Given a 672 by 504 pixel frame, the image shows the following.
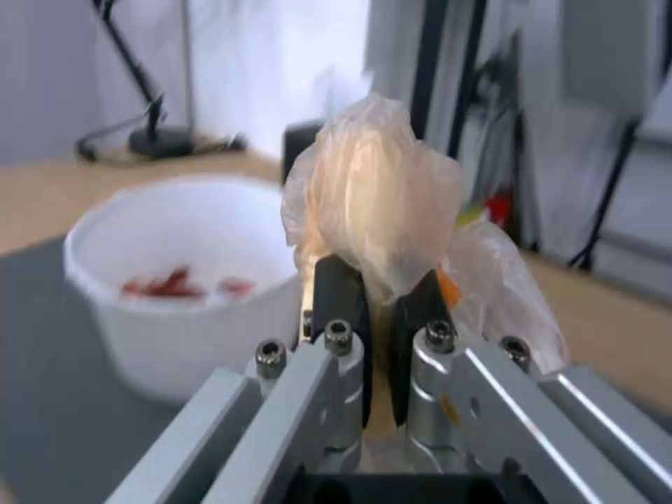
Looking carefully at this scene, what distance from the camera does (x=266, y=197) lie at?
0.444 metres

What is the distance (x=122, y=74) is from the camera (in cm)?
103.8

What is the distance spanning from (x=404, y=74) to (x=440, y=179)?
0.824 metres

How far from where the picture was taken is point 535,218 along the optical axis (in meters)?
2.605

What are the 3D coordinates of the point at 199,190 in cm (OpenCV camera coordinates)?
(-17.9, -6.4, 44.3)

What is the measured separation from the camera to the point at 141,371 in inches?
11.92

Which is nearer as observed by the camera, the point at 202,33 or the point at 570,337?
the point at 570,337

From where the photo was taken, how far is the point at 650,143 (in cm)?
220.0

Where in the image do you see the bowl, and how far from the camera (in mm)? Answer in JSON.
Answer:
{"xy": [175, 281], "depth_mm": 429}

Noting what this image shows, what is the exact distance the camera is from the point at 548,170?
2.602 metres

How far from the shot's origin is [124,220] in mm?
377

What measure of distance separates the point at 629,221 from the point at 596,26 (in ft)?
5.073

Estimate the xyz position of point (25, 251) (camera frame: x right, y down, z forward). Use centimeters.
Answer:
(-42.3, -0.6, 46.1)

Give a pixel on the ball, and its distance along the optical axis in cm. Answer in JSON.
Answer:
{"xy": [370, 203], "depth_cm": 11.8}

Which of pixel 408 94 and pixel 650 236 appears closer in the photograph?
pixel 408 94

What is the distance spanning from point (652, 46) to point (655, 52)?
0.062 feet

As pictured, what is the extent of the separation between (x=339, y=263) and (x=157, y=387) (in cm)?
26.2

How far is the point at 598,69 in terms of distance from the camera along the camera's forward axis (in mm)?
1379

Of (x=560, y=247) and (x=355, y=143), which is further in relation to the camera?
(x=560, y=247)
